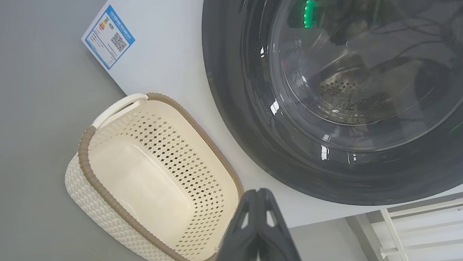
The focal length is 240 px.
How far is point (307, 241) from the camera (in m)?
0.95
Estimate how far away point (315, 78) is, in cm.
37.0
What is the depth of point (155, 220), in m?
0.46
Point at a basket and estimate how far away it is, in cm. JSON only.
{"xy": [152, 182], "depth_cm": 49.2}
